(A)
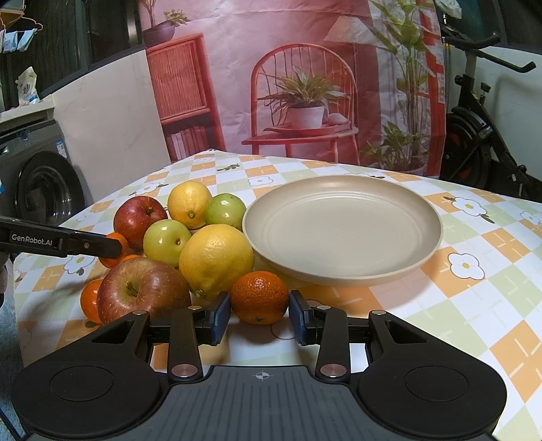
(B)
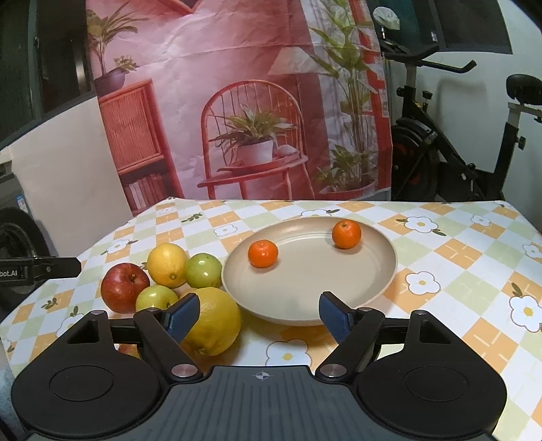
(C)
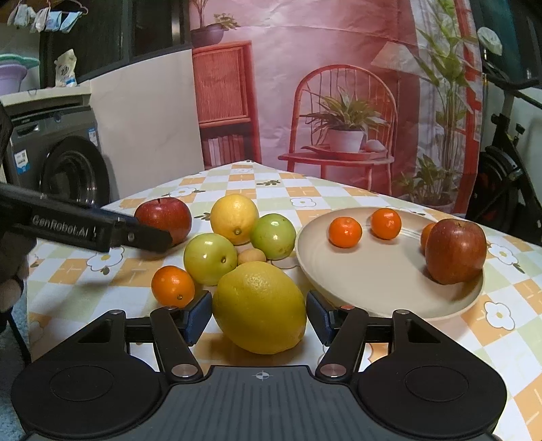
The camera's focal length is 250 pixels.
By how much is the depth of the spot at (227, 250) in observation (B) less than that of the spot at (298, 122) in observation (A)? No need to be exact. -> 49 cm
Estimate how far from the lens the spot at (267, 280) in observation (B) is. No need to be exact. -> 29 cm
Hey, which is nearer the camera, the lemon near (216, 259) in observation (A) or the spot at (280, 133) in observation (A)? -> the lemon near (216, 259) in observation (A)
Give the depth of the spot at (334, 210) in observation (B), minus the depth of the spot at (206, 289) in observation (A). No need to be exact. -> 27 cm
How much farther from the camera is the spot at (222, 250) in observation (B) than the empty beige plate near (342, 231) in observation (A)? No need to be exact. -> 13 cm
